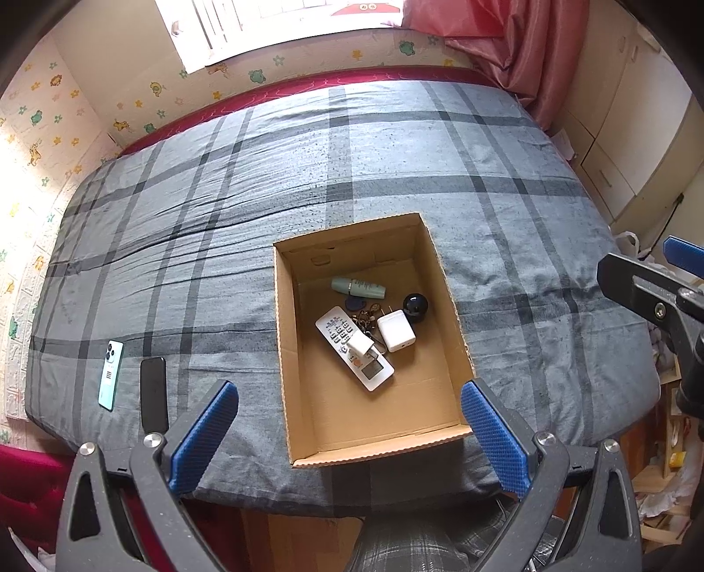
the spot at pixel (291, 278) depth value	40cm
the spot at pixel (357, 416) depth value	37cm
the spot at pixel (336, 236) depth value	38cm
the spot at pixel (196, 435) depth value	7cm
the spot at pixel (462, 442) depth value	33cm
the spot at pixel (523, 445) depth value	6cm
